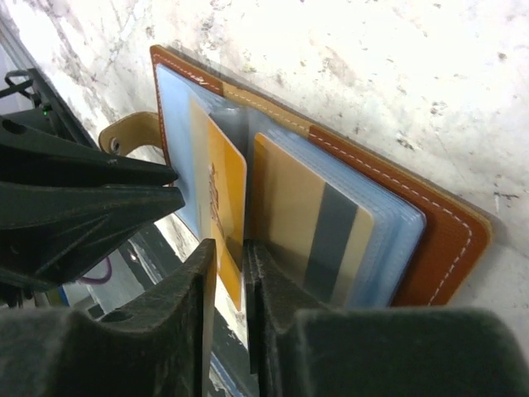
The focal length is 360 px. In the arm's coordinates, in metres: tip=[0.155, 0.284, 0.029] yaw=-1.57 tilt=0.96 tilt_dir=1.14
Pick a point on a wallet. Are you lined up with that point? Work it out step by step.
Wallet: at (378, 240)
Spot straight below the gripper: (234, 243)
Gap right in the picture ~ 0.060 m
Gap up in the picture ~ 0.035 m
Picture right, in the arm's axes = (cos(yaw), sin(yaw)) = (cos(-1.57), sin(-1.57)) = (0.001, -1.000)
Picture up, in the arm's axes = (-sin(yaw), cos(yaw)) = (1.000, 0.001)
Move = gap right * picture right + gap up * picture up = 0.060 * (0.001, -1.000) + 0.035 * (1.000, 0.001) = (0.035, -0.060) m
Target = tip + move = (0.155, 0.284) + (0.035, -0.060) = (0.190, 0.224) m
Distance to move = sqrt(0.035**2 + (-0.060)**2) = 0.069 m
Lined up (within 0.02 m)? 0.069 >= 0.02, so no
